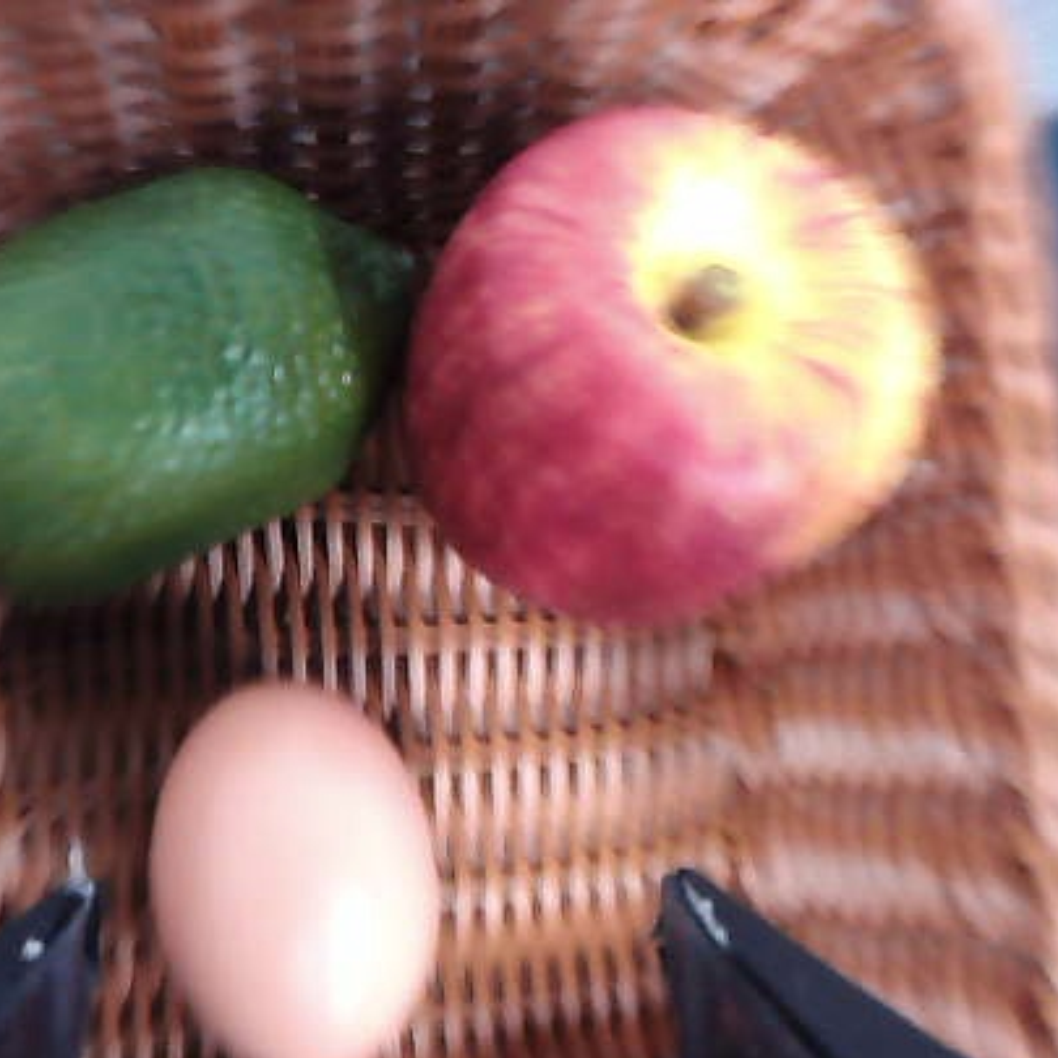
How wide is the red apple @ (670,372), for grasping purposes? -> 6.9cm.
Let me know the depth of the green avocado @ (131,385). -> 15.3cm.
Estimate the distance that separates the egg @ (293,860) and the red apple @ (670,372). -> 8.4cm.
